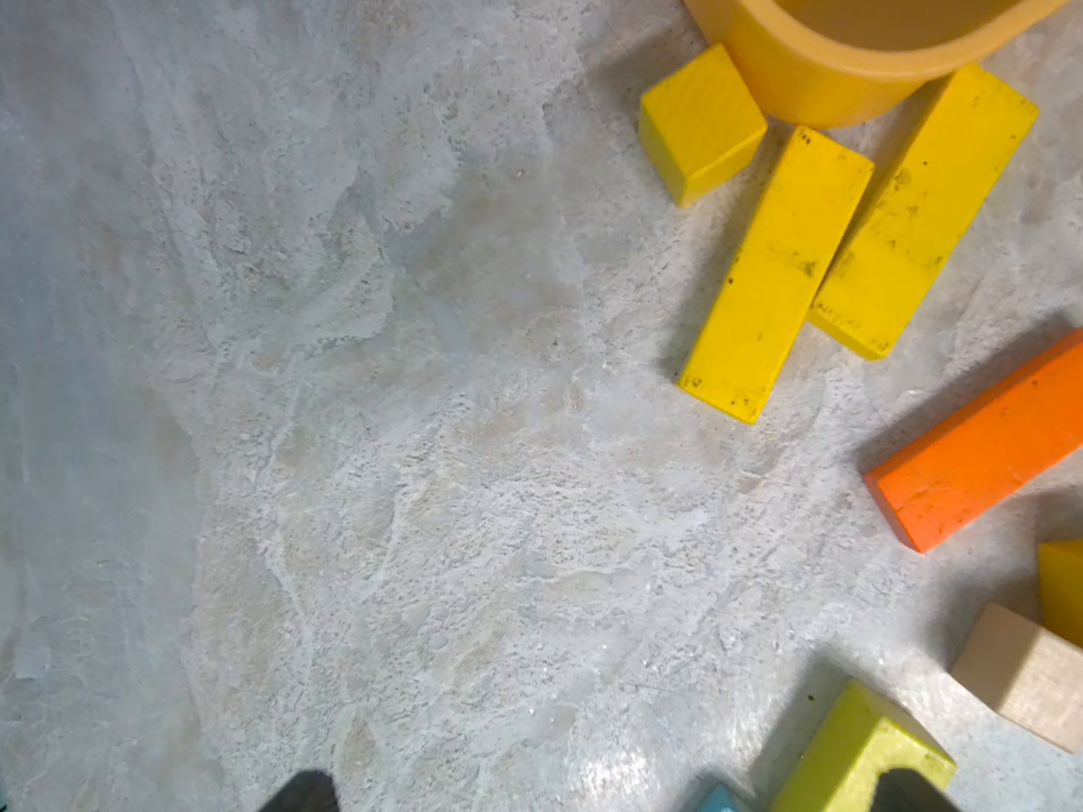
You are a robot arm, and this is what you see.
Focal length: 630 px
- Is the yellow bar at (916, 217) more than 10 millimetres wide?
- Yes
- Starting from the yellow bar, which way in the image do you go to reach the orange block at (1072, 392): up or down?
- Down
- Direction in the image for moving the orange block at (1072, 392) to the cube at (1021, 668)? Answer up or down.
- Down
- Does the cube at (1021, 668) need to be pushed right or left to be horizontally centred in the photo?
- Left
